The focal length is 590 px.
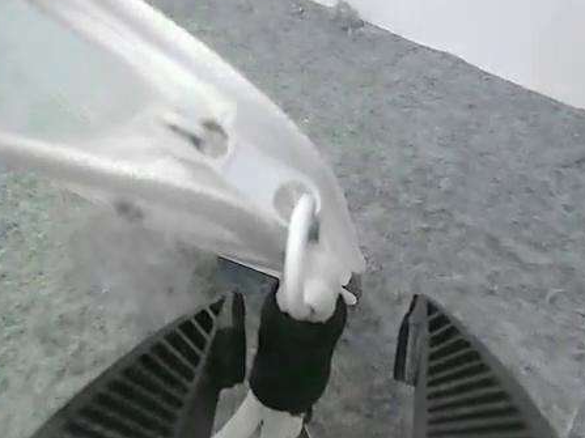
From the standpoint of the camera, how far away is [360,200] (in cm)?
31.3

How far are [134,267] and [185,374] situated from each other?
186 mm

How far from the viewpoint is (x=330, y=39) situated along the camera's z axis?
0.428 m

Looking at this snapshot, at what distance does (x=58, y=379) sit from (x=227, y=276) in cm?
8.1

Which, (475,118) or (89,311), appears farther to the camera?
(475,118)

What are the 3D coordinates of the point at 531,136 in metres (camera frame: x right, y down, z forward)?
(0.141, -0.049, 0.348)

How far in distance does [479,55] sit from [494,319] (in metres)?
0.241

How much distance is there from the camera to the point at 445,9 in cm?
42.7

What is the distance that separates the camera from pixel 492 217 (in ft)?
0.996

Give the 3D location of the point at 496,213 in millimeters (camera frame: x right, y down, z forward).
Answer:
(105, -3, 305)

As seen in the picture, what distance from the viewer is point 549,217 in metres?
0.304

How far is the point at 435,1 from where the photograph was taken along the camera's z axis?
429 mm

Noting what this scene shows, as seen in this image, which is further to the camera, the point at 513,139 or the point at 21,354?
the point at 513,139

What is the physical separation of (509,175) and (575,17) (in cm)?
12.9

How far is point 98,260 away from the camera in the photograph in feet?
0.926

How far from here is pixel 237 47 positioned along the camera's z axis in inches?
16.84

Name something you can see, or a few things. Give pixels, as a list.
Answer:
- metal slider ring (299, 242)
